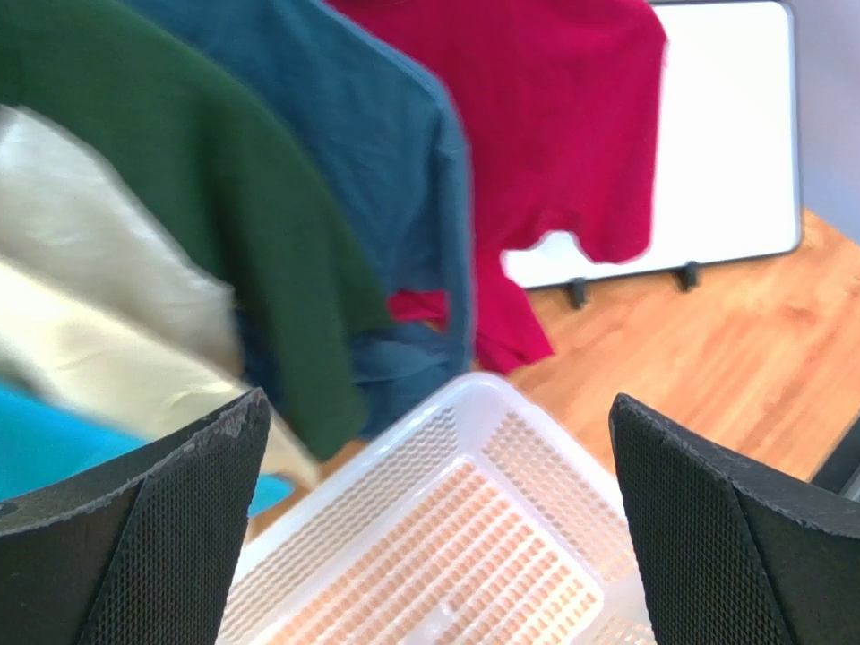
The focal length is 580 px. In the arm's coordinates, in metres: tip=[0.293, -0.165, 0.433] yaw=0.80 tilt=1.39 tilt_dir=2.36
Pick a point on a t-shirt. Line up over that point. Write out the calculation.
T-shirt: at (72, 59)
Where the gripper would land: (410, 584)
Offset right in the picture ≈ -0.136 m
Offset up in the picture ≈ 0.129 m
Picture right, in the arm's axes = (cos(yaw), sin(yaw)) = (cos(0.80), sin(0.80)) = (0.697, 0.717)
Picture up, in the arm's axes = (-sin(yaw), cos(yaw)) = (-0.717, 0.697)
Move = offset right × picture right + offset up × picture up = -0.136 × (0.697, 0.717) + 0.129 × (-0.717, 0.697) = (-0.187, -0.008) m
Goal = tip + move = (0.293, -0.165) + (-0.187, -0.008) = (0.106, -0.173) m
Length of the move = √((-0.187)² + (-0.008)²) = 0.187 m
Lined up before the move (within 0.02 m)? 0.187 ≥ 0.02, so no
